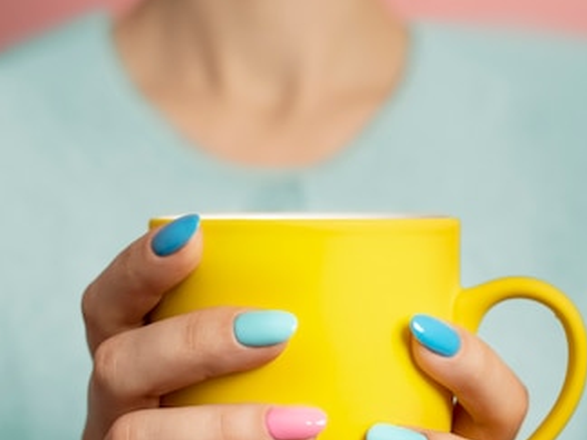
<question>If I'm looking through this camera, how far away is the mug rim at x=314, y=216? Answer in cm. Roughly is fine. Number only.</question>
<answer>61</answer>
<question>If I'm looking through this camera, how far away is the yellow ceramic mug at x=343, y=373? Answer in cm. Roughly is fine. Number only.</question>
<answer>61</answer>
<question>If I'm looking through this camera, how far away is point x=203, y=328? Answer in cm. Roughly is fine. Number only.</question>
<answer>61</answer>
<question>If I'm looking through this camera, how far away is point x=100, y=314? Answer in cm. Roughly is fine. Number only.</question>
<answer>65</answer>
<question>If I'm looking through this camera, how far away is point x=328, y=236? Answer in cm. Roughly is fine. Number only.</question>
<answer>60</answer>
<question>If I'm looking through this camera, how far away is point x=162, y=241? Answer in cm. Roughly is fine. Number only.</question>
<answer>61</answer>
